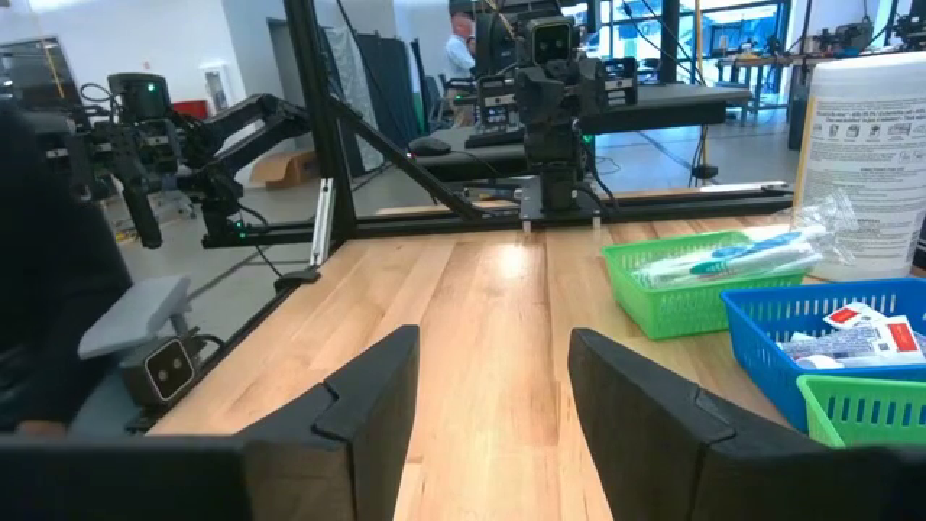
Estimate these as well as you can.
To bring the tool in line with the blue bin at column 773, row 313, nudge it right.
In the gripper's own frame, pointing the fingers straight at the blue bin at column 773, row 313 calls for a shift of 240 millimetres right and 113 millimetres down.
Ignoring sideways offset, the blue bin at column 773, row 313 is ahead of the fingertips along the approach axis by 239 millimetres.
